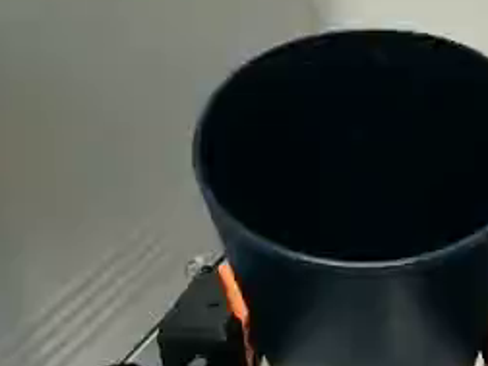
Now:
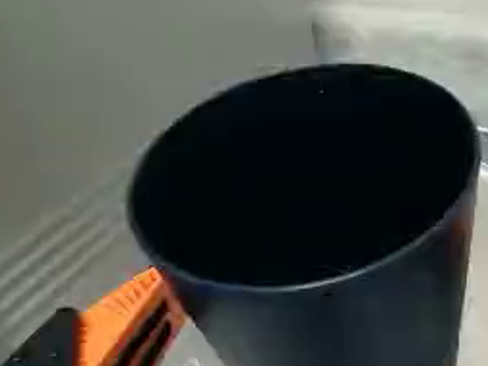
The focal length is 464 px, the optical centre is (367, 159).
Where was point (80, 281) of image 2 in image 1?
[102, 337]
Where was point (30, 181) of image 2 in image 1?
[66, 241]
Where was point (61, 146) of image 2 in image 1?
[94, 207]
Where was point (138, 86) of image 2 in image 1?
[162, 147]
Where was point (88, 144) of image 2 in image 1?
[117, 203]
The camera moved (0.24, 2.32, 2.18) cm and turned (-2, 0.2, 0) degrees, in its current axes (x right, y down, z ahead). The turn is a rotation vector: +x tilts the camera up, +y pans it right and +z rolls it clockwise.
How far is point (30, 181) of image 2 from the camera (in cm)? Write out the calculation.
In image 1: (66, 241)
Lens distortion: small
With the camera's turn undone = (66, 241) rotated by (2, -0.2, 0) degrees = (65, 225)
Disparity in y = 225 - 181 = 44 px
Pixels from centre = 225 - 159 = 66 px
Depth = (focal length * move down - pixels from centre * move ahead) / disparity = (464 * 2.32 - 66 * 2.18) / 44 = (1076.48 - 143.88) / 44 = 932.6 / 44 = 21.2 cm
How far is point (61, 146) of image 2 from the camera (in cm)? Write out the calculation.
In image 1: (94, 207)
Lens distortion: small
With the camera's turn undone = (94, 207) rotated by (2, -0.2, 0) degrees = (93, 191)
Disparity in y = 191 - 146 = 45 px
Pixels from centre = 191 - 159 = 32 px
Depth = (focal length * move down - pixels from centre * move ahead) / disparity = (464 * 2.32 - 32 * 2.18) / 45 = (1076.48 - 69.76) / 45 = 1006.72 / 45 = 22.4 cm
